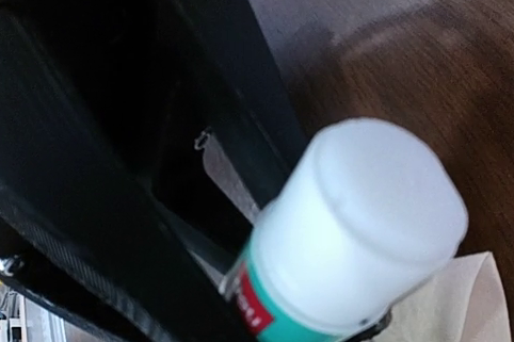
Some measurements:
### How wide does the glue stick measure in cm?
1.6

